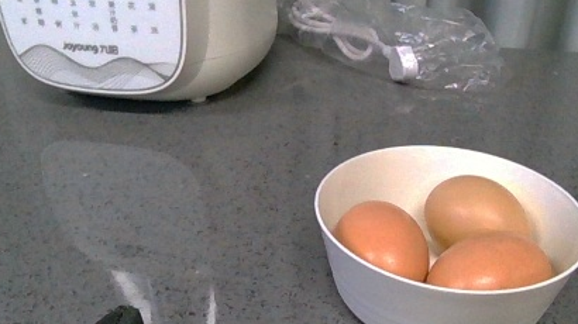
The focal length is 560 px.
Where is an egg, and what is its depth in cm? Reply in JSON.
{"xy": [377, 230], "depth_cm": 24.3}
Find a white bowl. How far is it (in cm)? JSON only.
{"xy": [436, 319], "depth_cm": 21.3}
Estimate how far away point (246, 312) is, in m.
0.257
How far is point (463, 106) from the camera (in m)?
0.484
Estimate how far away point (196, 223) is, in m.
0.320
